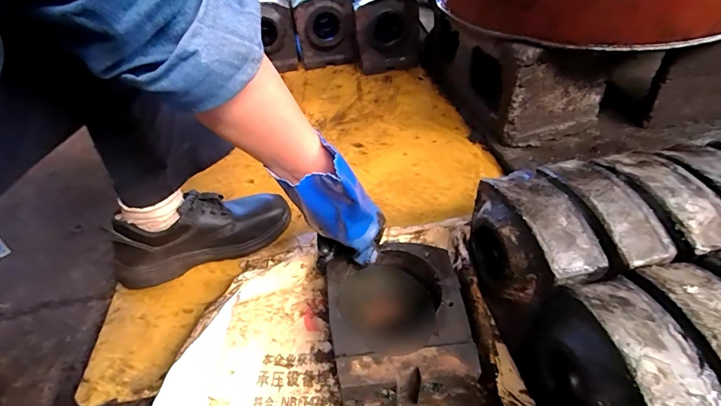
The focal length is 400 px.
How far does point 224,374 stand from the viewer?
0.480 m

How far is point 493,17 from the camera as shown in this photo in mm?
670

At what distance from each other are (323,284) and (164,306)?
23.3 centimetres

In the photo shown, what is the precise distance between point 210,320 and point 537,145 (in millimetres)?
625

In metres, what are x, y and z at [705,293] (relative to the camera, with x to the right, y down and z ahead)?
(0.290, 0.076, 0.339)

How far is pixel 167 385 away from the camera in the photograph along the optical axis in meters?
0.468

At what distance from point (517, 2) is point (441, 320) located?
49.7cm

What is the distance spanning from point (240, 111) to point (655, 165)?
44.9 cm

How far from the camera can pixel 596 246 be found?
0.395 metres

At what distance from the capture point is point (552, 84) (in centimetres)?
69.6

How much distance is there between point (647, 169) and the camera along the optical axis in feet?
1.471

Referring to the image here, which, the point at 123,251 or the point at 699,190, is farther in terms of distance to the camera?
the point at 123,251

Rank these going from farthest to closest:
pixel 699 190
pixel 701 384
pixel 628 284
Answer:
pixel 699 190
pixel 628 284
pixel 701 384

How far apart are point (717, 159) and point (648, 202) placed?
11.3cm

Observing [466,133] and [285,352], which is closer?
[285,352]

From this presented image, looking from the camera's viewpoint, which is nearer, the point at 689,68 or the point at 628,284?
the point at 628,284

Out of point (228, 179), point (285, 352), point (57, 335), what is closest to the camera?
point (285, 352)

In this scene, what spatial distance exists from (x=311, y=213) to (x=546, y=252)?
0.790 ft

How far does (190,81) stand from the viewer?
30.2 cm

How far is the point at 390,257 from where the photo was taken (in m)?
0.547

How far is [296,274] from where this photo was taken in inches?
22.69

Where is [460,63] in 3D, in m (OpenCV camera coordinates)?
(0.219, -0.305, 0.881)

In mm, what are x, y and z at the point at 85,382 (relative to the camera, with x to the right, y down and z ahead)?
(-338, 220, 494)
